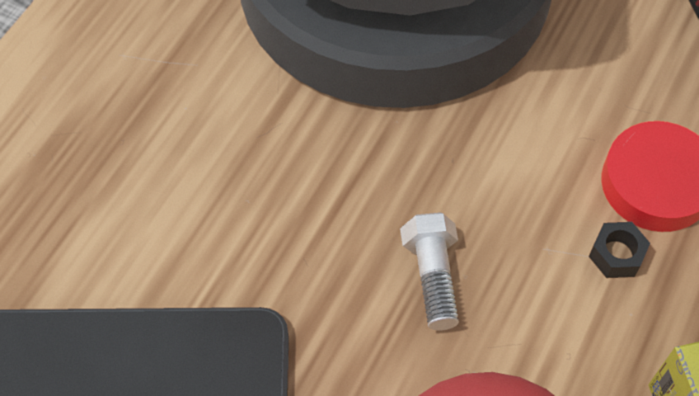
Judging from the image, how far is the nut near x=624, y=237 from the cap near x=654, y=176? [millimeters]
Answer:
28 mm
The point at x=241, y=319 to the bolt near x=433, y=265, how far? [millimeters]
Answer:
75 mm
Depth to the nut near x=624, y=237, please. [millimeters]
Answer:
426 mm
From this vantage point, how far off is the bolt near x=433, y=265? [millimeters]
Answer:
410 mm
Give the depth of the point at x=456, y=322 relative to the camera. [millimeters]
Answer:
404 mm
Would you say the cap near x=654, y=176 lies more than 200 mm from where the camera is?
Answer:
yep
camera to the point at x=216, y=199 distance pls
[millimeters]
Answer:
441 mm
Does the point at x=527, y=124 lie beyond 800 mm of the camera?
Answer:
nope
